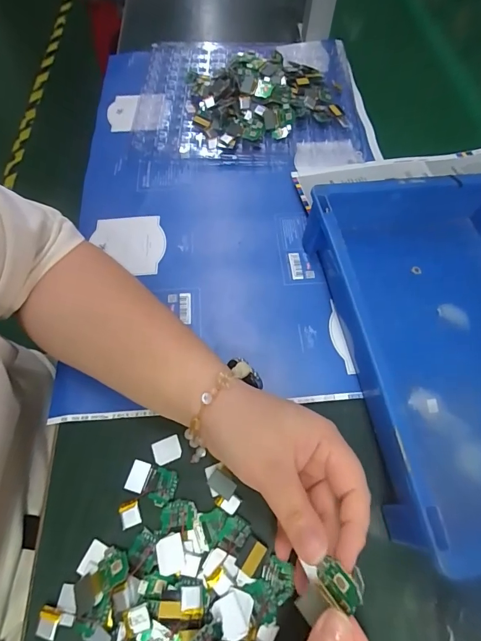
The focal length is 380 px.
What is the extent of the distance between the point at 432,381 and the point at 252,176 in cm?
29.7

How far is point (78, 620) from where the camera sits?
26.9 centimetres

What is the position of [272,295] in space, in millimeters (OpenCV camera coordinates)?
(32, -27, 377)

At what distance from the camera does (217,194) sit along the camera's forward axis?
433mm

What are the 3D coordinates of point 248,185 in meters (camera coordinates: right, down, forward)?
(0.009, -0.163, 0.440)

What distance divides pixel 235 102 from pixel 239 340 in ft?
1.01

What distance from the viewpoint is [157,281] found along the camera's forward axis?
0.38 m

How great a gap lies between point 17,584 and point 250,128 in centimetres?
50.3

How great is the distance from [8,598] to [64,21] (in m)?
2.77

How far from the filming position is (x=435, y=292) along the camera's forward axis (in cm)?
37.0

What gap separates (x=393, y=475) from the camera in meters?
0.29

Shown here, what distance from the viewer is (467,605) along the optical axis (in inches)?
10.08

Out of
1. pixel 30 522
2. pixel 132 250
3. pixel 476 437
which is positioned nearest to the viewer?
pixel 476 437

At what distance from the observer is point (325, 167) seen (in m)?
0.44

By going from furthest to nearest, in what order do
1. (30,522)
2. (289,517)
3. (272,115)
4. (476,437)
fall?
(272,115) → (30,522) → (476,437) → (289,517)

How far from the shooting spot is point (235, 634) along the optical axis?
0.869 ft

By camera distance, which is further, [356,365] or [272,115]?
[272,115]

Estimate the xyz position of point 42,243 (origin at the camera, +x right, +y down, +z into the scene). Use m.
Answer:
(-0.156, -0.062, 0.294)

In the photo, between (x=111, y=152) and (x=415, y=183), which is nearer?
(x=415, y=183)

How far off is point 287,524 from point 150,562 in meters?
0.12

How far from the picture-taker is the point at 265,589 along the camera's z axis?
27.6cm

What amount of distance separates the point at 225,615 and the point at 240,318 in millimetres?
219

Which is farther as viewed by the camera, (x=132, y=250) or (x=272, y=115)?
(x=272, y=115)
